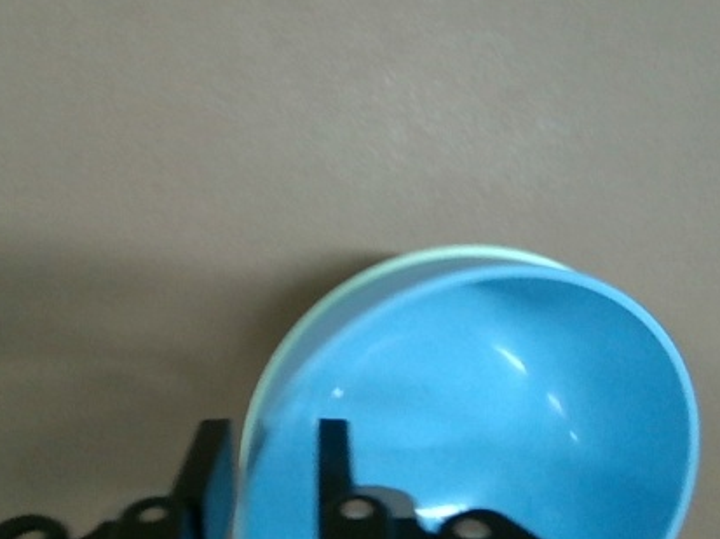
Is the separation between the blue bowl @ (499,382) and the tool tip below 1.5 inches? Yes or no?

No

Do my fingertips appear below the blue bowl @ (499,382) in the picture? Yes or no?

Yes

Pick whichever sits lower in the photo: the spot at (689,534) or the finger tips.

The spot at (689,534)

